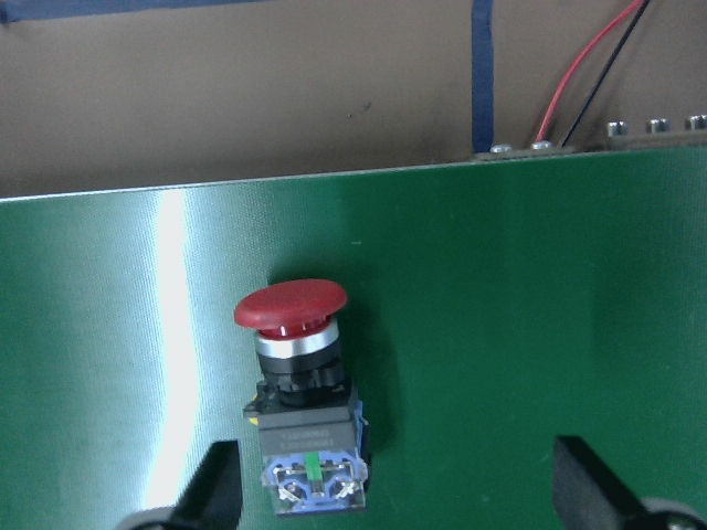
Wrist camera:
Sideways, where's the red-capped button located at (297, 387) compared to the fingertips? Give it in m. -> 0.031 m left or so.
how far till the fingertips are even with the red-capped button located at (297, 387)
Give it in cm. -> Something like 1.5 cm.
